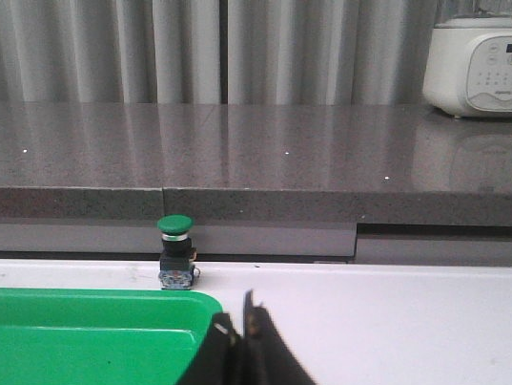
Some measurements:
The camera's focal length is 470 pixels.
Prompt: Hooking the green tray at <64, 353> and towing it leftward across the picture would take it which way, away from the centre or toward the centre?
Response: away from the centre

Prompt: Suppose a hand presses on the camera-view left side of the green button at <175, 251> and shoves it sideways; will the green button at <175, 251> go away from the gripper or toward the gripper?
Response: toward the gripper

